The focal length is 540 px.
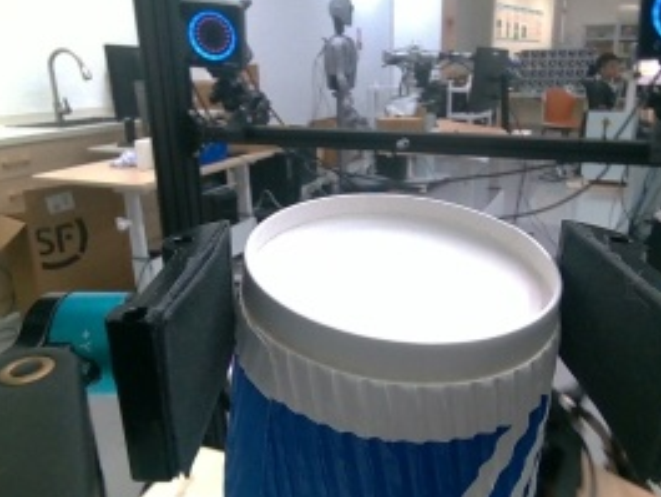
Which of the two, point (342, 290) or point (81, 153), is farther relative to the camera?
point (81, 153)

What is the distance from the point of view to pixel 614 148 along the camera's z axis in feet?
2.877

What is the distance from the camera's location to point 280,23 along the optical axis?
4.116 meters

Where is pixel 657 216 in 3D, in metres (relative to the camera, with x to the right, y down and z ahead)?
(1.490, -0.147, 2.409)

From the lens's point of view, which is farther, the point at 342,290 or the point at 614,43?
the point at 614,43

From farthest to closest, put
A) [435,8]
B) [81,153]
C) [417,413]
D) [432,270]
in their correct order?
[435,8] > [81,153] > [432,270] > [417,413]

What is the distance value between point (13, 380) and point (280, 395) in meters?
0.037

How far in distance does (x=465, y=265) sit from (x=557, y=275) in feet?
0.055

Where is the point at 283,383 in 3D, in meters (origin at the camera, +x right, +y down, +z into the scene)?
(-0.007, 0.021, 0.084)

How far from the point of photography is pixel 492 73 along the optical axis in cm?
285.3

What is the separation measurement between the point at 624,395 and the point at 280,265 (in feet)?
0.193

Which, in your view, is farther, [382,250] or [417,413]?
[382,250]

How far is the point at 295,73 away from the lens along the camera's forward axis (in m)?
4.293

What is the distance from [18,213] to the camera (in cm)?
244.9

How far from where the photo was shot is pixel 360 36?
14.412 ft

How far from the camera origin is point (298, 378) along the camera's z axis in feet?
0.270

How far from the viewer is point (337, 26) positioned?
4245 millimetres

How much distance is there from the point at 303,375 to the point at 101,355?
0.030 metres

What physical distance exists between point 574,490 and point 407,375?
0.784 feet

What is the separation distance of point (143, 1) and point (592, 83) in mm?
4931

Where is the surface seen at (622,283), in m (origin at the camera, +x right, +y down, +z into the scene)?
(0.046, 0.005, 0.083)

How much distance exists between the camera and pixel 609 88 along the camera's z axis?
4963 millimetres

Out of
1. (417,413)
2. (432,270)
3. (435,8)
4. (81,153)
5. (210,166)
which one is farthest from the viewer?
(435,8)
